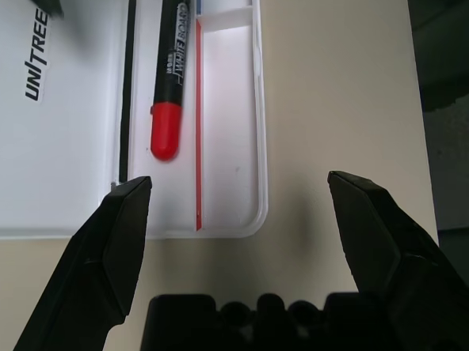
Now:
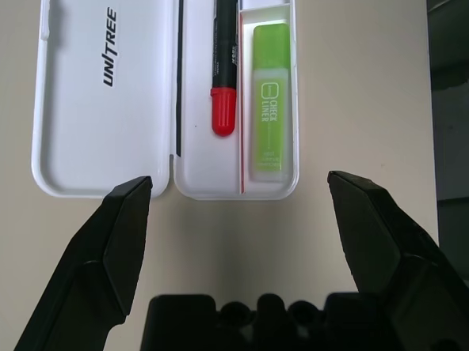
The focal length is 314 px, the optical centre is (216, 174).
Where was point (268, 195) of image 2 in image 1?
[230, 233]
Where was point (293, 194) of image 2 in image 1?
[261, 229]
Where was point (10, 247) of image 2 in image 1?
out of view
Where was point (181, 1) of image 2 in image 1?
[133, 9]
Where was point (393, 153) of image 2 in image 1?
[379, 180]
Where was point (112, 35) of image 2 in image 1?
[41, 42]
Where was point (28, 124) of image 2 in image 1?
out of view
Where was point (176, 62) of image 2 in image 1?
[125, 75]
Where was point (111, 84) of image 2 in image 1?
[36, 98]
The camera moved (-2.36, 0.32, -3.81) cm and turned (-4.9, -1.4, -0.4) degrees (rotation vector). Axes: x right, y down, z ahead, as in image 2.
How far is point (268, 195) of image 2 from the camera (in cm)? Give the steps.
In image 1: (230, 233)
Lens distortion: small
With the camera's turn undone = (230, 233) rotated by (4.9, 1.4, 0.4) degrees = (237, 206)
Shift in x = 237 − 268 = -31 px
Pixels from centre = 237 − 216 = 21 px
Depth = (focal length × move right − pixels from centre × move ahead) / shift = (314 × (-2.36) − 21 × (-3.81)) / (-31) = (-741.04 − (-80.01)) / (-31) = -661.03 / (-31) = 21.3 cm
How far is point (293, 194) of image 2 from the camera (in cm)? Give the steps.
In image 1: (261, 229)
Lens distortion: small
With the camera's turn undone = (261, 229) rotated by (4.9, 1.4, 0.4) degrees = (268, 202)
Shift in x = 268 − 293 = -25 px
Pixels from centre = 268 − 216 = 52 px
Depth = (focal length × move right − pixels from centre × move ahead) / shift = (314 × (-2.36) − 52 × (-3.81)) / (-25) = (-741.04 − (-198.12)) / (-25) = -542.92 / (-25) = 21.7 cm
